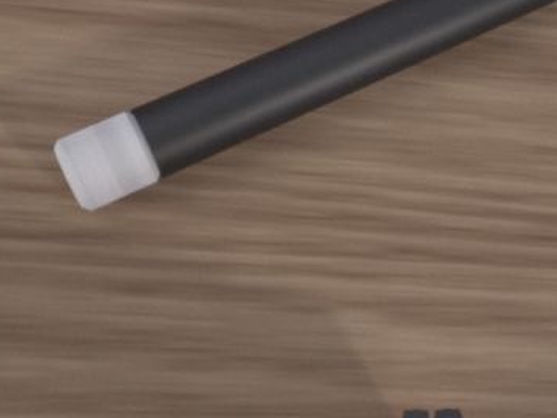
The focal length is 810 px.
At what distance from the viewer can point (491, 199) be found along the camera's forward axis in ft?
0.46

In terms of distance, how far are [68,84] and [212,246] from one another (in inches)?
1.40

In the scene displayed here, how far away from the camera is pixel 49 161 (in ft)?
0.44

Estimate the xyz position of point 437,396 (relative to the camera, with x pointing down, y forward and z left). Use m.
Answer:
(0.031, 0.134, -0.026)

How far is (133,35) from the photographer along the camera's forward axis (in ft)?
0.45

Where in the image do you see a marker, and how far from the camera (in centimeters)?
(354,54), 12.9 centimeters

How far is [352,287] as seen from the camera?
13.5 centimetres

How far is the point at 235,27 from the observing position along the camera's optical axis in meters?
0.14

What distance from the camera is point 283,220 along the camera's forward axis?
0.446ft

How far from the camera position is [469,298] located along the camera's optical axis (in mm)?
137

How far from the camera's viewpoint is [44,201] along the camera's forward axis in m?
0.13

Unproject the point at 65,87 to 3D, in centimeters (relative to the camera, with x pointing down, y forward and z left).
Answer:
(-2.0, 13.5, 3.5)
